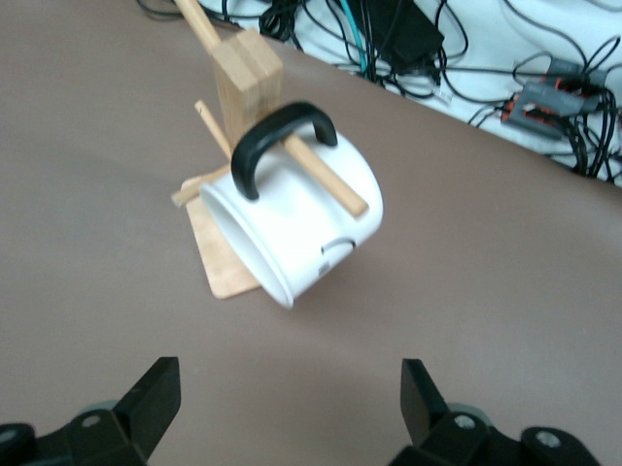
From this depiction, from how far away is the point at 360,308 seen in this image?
49.9cm

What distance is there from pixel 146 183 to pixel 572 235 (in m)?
0.618

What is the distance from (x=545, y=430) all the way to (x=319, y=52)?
58.0cm

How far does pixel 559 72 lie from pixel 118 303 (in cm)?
71.9

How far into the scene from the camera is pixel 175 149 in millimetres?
512

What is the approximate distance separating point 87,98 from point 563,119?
26.74 inches

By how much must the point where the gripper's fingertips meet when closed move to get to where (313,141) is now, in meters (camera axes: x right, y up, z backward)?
(0.010, 0.118, -0.056)

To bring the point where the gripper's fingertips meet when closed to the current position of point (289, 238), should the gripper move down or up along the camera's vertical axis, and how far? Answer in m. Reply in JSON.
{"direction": "up", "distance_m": 0.062}

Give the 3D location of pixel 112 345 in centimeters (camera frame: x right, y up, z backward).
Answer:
(-24.4, -13.1, -45.2)

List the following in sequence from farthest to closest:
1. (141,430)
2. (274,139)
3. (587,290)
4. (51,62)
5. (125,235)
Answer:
(587,290), (51,62), (125,235), (274,139), (141,430)

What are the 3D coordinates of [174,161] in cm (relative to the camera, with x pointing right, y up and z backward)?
(-18.9, 10.2, -50.8)

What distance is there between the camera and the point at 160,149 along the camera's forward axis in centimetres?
50.9

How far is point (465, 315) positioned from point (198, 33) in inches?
18.35

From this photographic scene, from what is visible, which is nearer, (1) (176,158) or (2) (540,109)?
(1) (176,158)

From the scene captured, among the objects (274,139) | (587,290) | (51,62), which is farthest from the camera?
(587,290)

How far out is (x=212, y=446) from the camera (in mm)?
444

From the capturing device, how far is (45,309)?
0.450 m

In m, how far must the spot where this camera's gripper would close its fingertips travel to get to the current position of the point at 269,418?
0.337

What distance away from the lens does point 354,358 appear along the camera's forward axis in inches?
19.10

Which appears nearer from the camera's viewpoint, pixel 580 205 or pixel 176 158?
pixel 176 158

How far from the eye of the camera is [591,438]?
19.84 inches

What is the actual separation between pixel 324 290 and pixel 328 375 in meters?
0.107

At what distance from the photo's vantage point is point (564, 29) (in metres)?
0.641

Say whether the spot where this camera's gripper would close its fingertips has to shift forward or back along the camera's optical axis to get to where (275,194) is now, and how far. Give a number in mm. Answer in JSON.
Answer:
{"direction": "forward", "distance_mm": 46}

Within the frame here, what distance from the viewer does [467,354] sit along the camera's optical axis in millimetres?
505

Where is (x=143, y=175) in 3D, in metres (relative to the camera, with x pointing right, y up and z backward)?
(-0.227, 0.082, -0.499)

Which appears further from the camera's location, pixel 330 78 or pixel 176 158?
pixel 330 78
